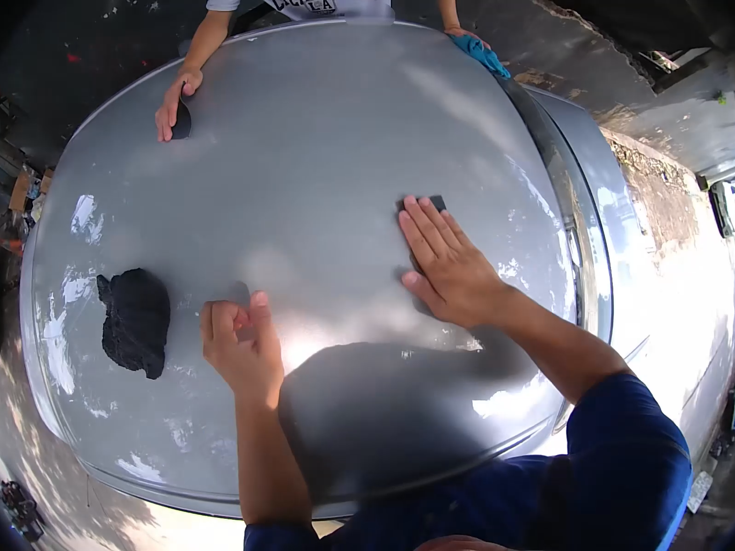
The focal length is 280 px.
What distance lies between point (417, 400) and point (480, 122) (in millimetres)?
458

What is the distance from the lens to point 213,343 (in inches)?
10.12

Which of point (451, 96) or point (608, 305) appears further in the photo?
point (608, 305)

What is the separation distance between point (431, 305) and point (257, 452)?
279mm

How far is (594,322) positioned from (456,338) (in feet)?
2.404

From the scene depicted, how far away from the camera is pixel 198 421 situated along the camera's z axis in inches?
61.17

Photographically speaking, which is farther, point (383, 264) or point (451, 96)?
point (451, 96)

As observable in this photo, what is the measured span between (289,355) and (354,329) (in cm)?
9.0

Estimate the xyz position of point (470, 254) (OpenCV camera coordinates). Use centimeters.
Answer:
(13.1, -2.7, 34.3)

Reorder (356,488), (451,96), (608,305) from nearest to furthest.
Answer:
(356,488), (451,96), (608,305)

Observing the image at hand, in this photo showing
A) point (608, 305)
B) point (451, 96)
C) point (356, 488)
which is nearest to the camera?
point (356, 488)

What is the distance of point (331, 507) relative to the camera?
0.311 metres

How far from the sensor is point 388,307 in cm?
35.1

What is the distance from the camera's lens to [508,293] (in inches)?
11.97

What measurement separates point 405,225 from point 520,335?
20.1 cm

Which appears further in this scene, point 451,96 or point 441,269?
point 451,96

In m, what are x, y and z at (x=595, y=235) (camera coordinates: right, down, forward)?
(0.808, -0.148, 0.755)

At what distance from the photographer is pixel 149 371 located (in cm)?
30.6

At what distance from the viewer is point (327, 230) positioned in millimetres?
359

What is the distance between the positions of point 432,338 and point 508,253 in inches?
7.74

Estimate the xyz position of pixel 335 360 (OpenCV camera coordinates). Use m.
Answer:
(-0.039, 0.106, 0.340)

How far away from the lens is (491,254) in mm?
407

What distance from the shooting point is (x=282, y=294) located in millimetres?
350
